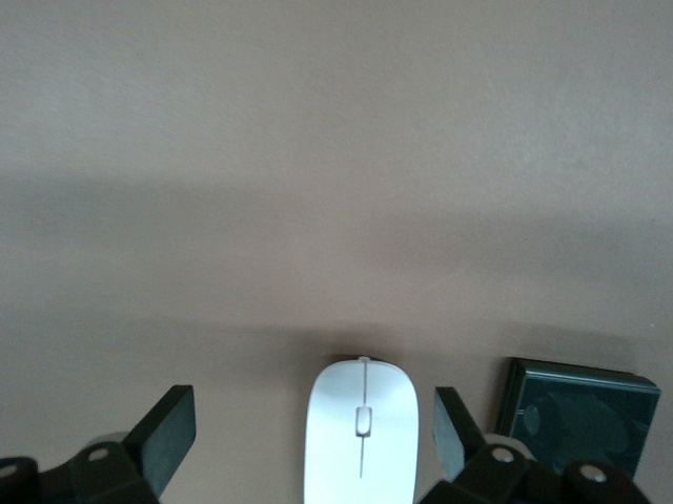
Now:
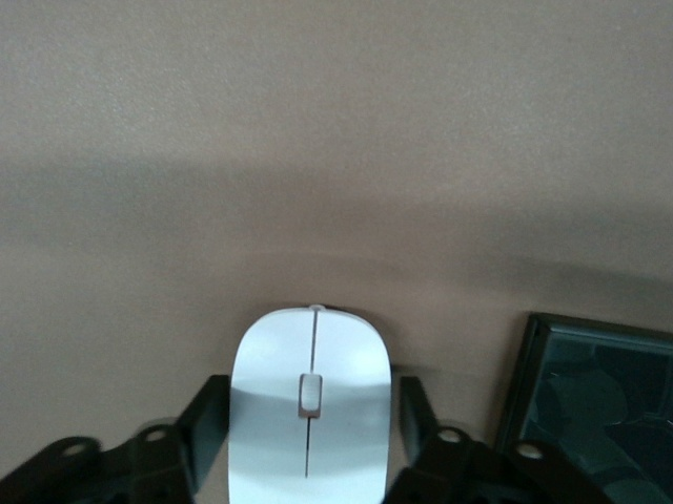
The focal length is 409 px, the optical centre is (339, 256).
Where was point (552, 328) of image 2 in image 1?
[527, 370]
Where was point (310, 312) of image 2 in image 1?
[361, 363]
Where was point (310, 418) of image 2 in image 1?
[364, 437]
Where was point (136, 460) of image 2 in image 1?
on the gripper
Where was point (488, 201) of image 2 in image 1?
[481, 283]
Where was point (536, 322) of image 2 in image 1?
[516, 366]
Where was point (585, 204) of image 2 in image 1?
[547, 284]
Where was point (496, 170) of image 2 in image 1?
[486, 262]
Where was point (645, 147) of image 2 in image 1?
[586, 246]
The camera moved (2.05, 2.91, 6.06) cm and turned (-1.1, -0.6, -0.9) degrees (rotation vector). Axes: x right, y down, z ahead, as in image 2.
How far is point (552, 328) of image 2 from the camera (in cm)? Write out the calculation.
In image 1: (527, 370)
Lens distortion: small
Without the rotation = (527, 370) rotated by (1.1, 0.6, 0.9) degrees = (529, 365)
Shift in y = 365 - 328 = 37 px
Pixels from centre = 365 - 256 = 109 px
Depth = (focal length × move down - pixels from centre × move ahead) / shift = (409 × 2.91 - 109 × 6.06) / 37 = (1190.19 - 660.54) / 37 = 529.65 / 37 = 14.3 cm
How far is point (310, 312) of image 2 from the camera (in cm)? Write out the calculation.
In image 1: (361, 363)
Lens distortion: small
Without the rotation = (361, 363) rotated by (1.1, 0.6, 0.9) degrees = (364, 355)
Shift in x = 364 - 310 = 54 px
Pixels from centre = 364 - 339 = 25 px
Depth = (focal length × move right - pixels from centre × move ahead) / shift = (409 × 2.05 - 25 × 6.06) / 54 = (838.45 - 151.5) / 54 = 686.95 / 54 = 12.7 cm
